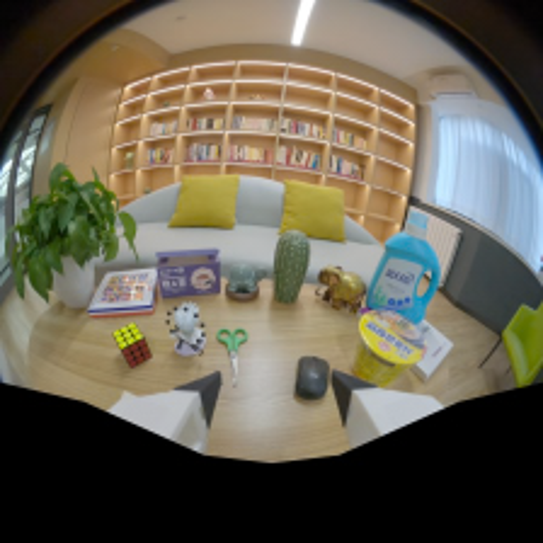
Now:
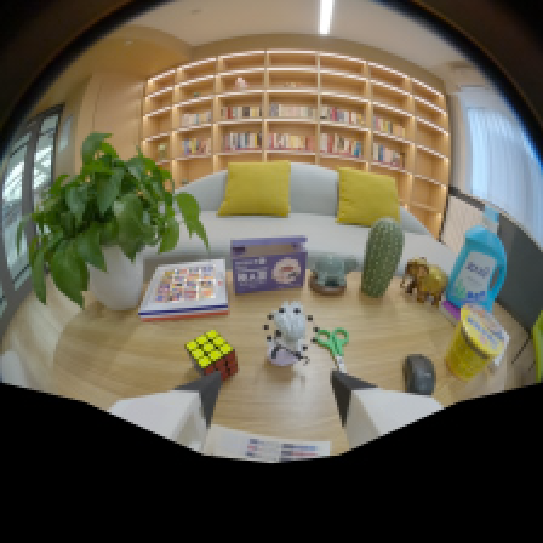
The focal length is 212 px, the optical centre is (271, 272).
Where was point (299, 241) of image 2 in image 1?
[213, 253]
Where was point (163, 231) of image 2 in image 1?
[107, 244]
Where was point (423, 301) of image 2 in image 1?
[338, 308]
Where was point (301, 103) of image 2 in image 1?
[264, 115]
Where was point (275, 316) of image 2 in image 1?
[172, 313]
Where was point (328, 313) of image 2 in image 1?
[237, 316]
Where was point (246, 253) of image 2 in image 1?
[168, 263]
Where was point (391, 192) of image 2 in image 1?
[336, 204]
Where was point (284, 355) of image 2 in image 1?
[186, 347]
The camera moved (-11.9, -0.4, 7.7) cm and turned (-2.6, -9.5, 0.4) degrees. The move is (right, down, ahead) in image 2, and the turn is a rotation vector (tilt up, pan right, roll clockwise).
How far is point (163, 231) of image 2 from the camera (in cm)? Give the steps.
Match in image 1: (107, 244)
Lens distortion: too large to triangulate
Depth by eye ≈ 40.5 cm
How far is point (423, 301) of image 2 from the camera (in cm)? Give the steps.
Match in image 1: (338, 308)
Lens distortion: too large to triangulate
Depth by eye ≈ 44.5 cm
